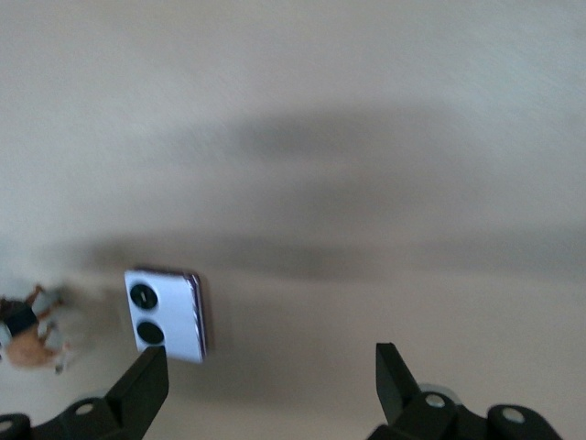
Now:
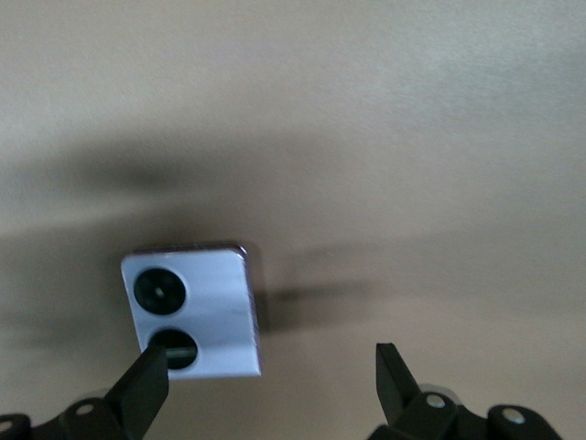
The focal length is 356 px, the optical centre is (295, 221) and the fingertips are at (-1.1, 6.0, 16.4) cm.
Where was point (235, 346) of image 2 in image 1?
[186, 340]
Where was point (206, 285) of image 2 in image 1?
[168, 297]
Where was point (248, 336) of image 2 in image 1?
[194, 335]
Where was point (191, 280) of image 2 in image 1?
[161, 295]
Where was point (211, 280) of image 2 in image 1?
[171, 295]
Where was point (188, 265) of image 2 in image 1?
[159, 284]
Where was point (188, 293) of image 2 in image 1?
[159, 302]
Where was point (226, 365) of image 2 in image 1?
[182, 352]
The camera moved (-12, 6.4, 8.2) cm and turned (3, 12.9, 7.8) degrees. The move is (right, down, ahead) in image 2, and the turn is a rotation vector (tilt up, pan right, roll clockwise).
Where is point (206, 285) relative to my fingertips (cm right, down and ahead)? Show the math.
Match in image 1: (168, 297)
Lens distortion: small
With the camera's turn undone = (168, 297) rotated by (-3, -12.9, -7.8) degrees = (80, 351)
Shift in x = 80 - 206 = -126 px
Pixels from centre = 80 - 295 = -215 px
Depth = (focal length * move right - pixels from centre * move ahead) / shift = (356 * (-12) - (-215) * 8.2) / (-126) = (-4272 - (-1763)) / (-126) = -2509 / (-126) = 19.9 cm
Right of the camera = (x - centre x) * depth / focal length = (206 - 295) * 19.9 / 356 = -5.0 cm
Down from the camera = (y - centre y) * depth / focal length = (285 - 221) * 19.9 / 356 = 3.6 cm
From the fingertips = (right, down, depth) - fingertips = (-5.0, 3.6, 19.9) - (-1.1, 6.0, 16.4) = (-3.9, -2.4, 3.5) cm
Would closing now pinch that exact spot? no
